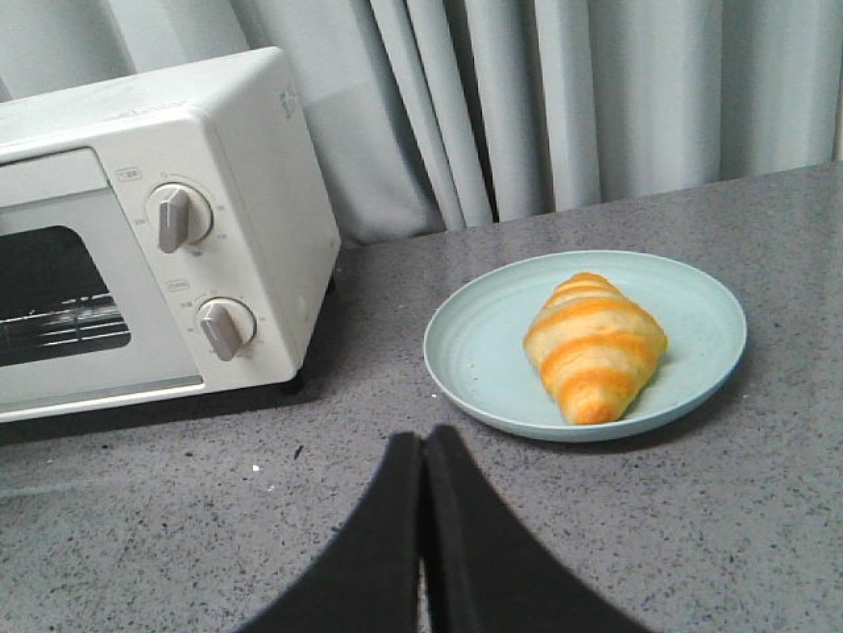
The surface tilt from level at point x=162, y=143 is 85°.
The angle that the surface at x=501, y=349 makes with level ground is 2°.
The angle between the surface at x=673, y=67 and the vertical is 0°.
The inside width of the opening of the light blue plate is 195 millimetres.
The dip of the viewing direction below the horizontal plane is 30°.
